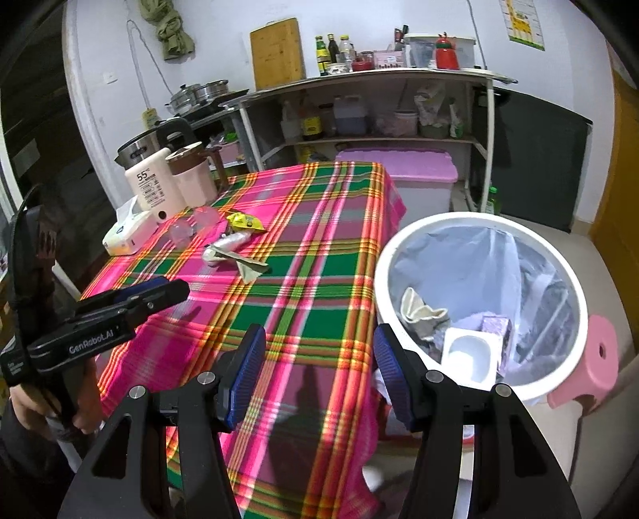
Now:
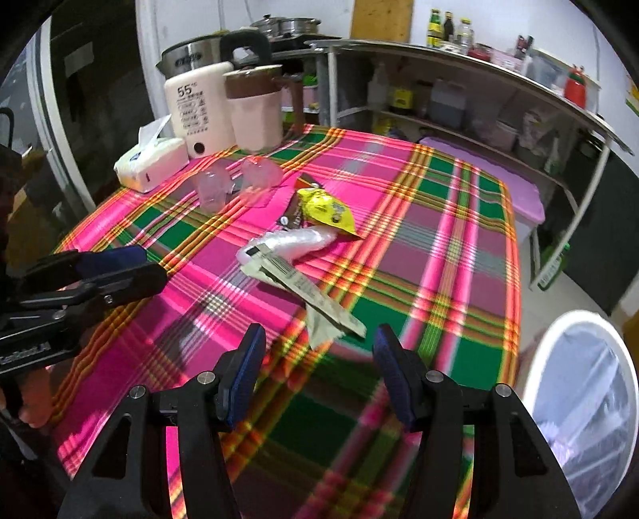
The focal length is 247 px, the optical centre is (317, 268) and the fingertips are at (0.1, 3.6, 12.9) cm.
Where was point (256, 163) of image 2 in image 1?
[202, 211]
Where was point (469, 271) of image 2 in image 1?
[335, 223]
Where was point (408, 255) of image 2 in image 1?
[296, 229]
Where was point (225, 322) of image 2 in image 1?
[202, 291]
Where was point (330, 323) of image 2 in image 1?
[251, 269]
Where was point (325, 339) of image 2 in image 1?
[252, 278]
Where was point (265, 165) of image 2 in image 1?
[208, 210]
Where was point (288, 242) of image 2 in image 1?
[226, 242]
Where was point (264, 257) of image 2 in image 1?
[213, 248]
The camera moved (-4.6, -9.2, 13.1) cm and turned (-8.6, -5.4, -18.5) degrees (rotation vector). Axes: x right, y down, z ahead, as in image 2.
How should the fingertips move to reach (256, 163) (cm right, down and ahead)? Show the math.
Match in image 1: (202, 211)
Lens distortion: too large to triangulate
Depth by eye ~ 22.8 cm
Right of the camera ~ -6.2 cm
Down from the camera ~ -10.7 cm
From the fingertips = (right, down, depth) - fingertips = (-6.2, -10.7, 22.8) - (0.1, 3.6, 12.9) = (-6.3, -14.3, 9.9) cm
Would closing now pinch that exact spot? no
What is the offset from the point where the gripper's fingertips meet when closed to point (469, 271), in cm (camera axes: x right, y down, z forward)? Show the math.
Match in image 1: (335, 223)
Lens distortion: too large to triangulate
Depth by eye ~ 17.2 cm
Right of the camera ~ 12.3 cm
Down from the camera ~ 0.2 cm
From the fingertips = (right, down, depth) - fingertips = (12.3, 0.2, 17.2) - (0.1, 3.6, 12.9) = (12.2, -3.4, 4.3) cm
Would closing now pinch that exact spot? no
